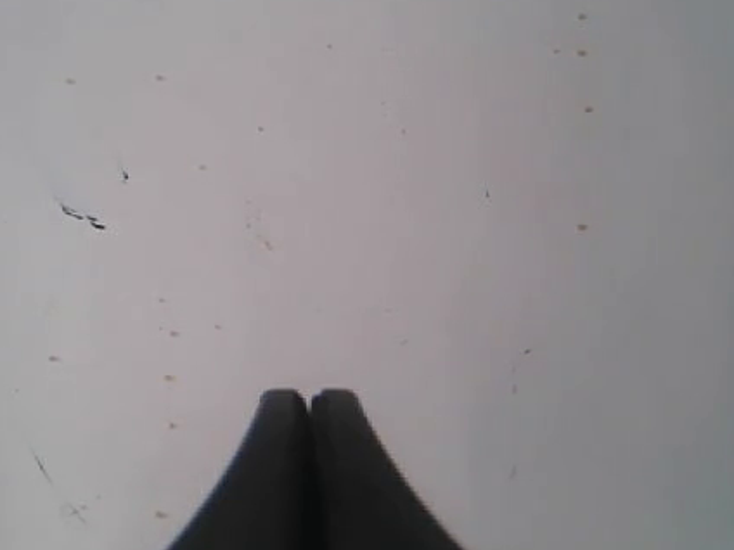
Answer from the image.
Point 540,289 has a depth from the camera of 0.243 m.
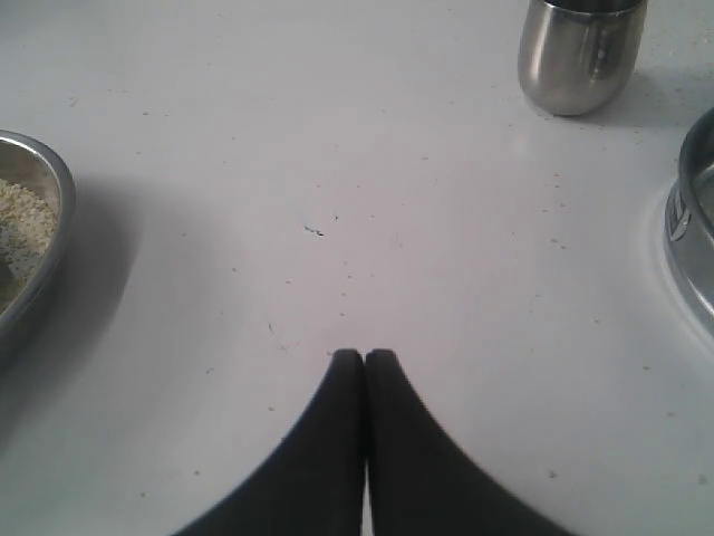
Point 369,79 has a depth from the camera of 0.440 m.
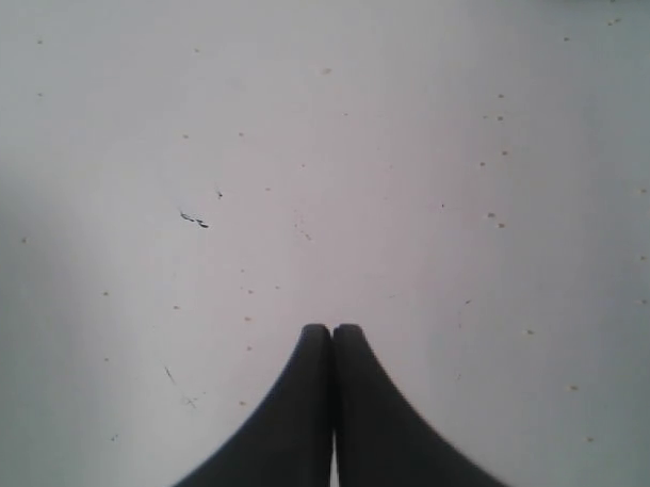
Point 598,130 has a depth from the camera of 0.244 m.
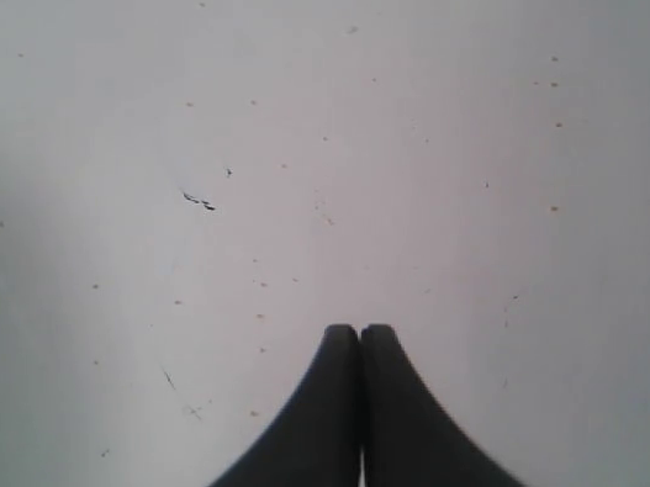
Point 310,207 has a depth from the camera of 0.242 m.
